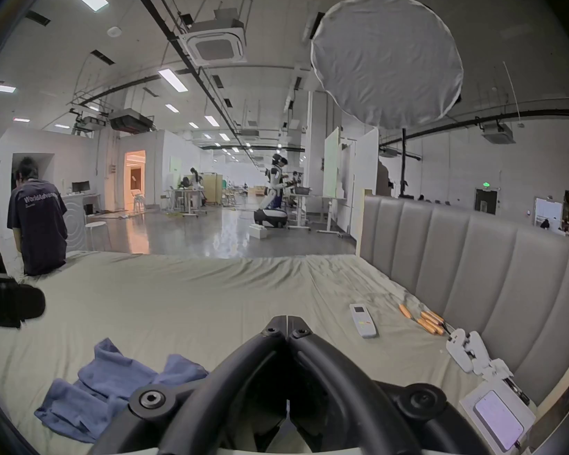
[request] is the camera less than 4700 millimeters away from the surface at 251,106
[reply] no
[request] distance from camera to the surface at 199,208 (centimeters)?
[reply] 599.9 centimeters
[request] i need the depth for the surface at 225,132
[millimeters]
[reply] 7094 millimeters
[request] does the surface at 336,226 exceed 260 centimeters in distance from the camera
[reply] yes
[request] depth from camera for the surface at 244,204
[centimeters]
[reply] 679.6 centimeters
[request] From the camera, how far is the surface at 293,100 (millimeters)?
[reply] 6255 millimeters
